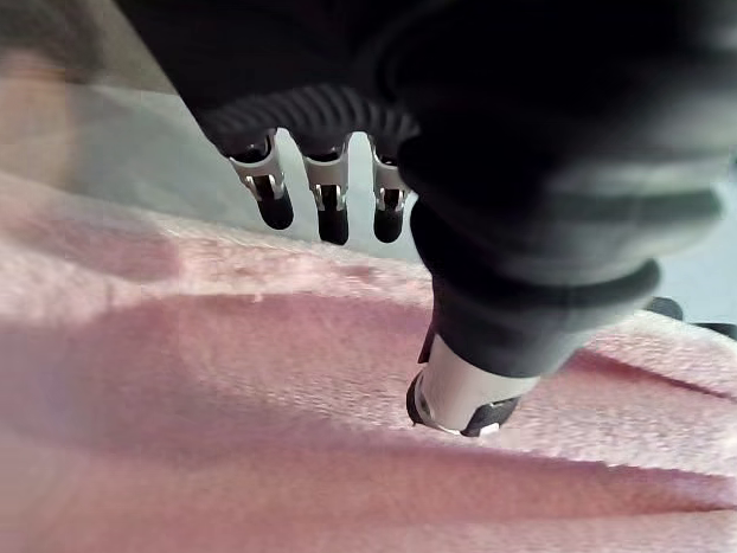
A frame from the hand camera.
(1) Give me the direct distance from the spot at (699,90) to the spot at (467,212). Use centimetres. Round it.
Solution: 3 centimetres
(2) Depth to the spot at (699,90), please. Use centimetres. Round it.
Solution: 4 centimetres
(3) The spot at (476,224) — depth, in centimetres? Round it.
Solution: 6 centimetres
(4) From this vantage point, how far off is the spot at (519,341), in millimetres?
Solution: 73 millimetres
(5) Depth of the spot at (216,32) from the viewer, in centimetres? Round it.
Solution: 7 centimetres
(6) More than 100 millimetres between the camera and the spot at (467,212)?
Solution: no
